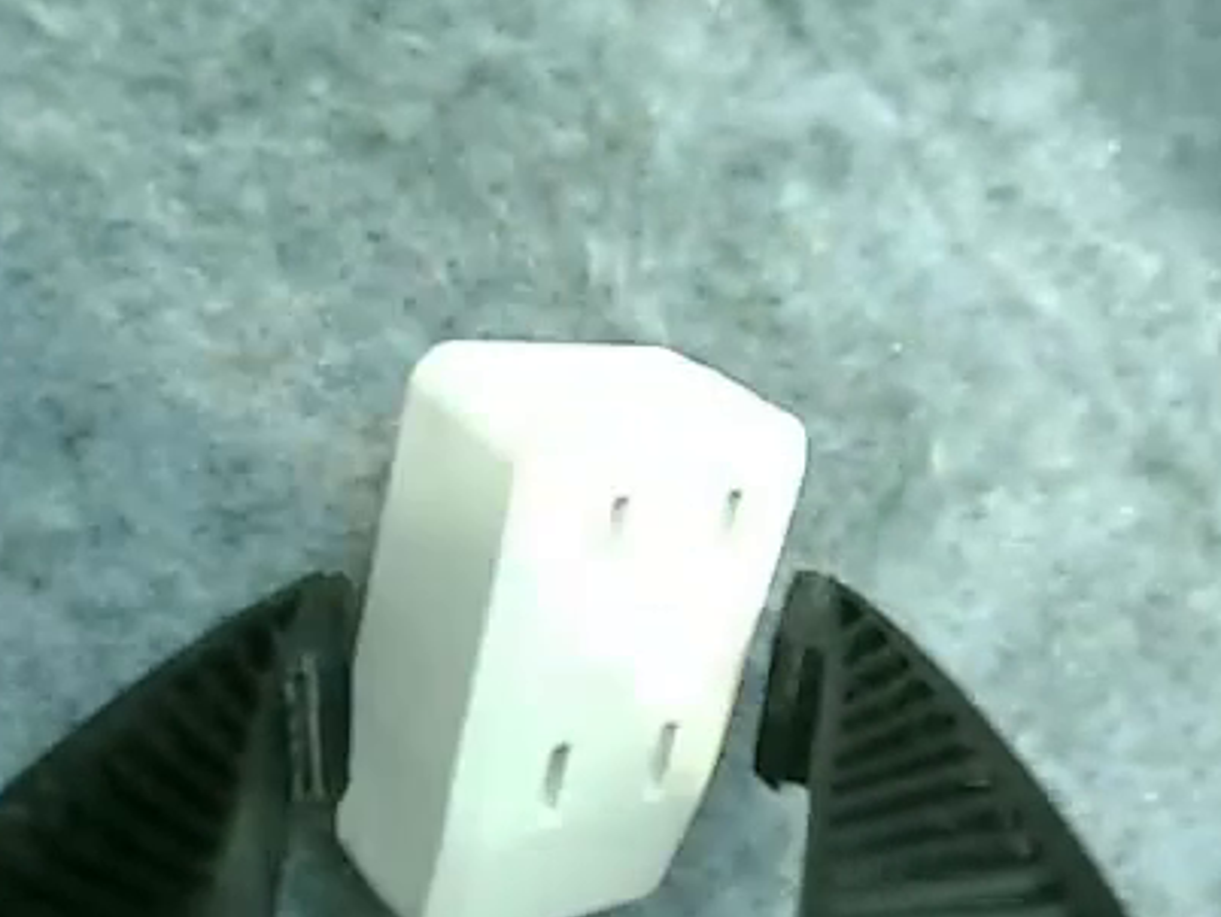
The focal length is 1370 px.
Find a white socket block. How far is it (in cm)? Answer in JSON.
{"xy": [593, 499], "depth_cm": 10.0}
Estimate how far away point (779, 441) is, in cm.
10.9
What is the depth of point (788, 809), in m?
0.138
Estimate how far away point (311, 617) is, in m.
0.110
